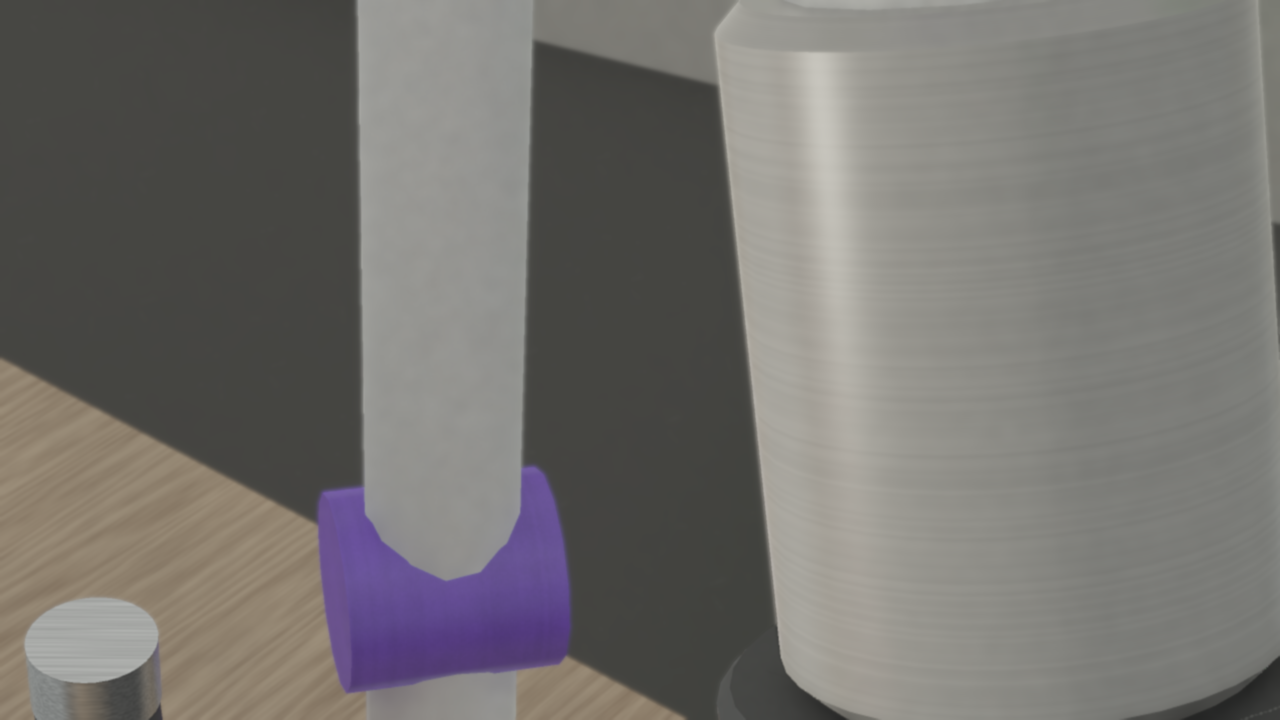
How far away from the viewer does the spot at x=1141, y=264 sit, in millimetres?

280 millimetres.

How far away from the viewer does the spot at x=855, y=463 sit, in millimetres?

291 millimetres.

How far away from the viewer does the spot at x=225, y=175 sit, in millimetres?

2992 millimetres.

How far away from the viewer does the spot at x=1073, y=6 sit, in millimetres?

275 millimetres.

